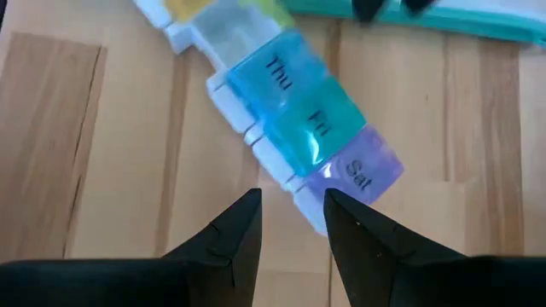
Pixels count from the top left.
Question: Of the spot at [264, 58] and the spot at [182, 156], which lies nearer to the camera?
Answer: spot at [264, 58]

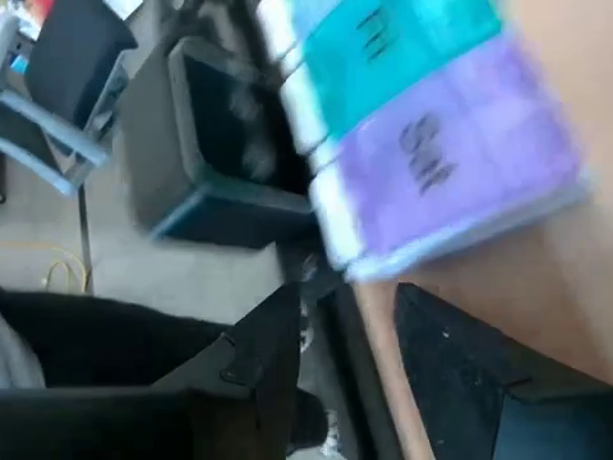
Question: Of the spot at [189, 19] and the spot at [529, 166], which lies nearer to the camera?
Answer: spot at [529, 166]

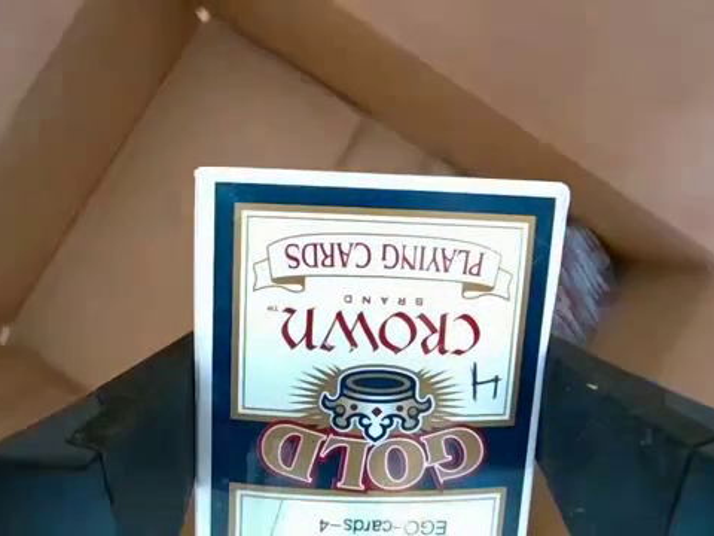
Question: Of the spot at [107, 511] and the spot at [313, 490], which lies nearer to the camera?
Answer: spot at [107, 511]

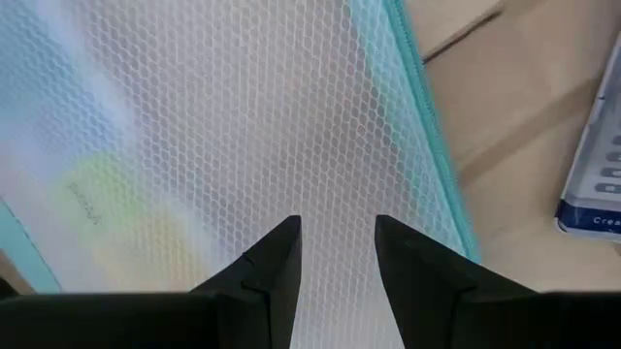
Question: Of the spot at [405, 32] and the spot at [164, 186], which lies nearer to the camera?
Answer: spot at [405, 32]

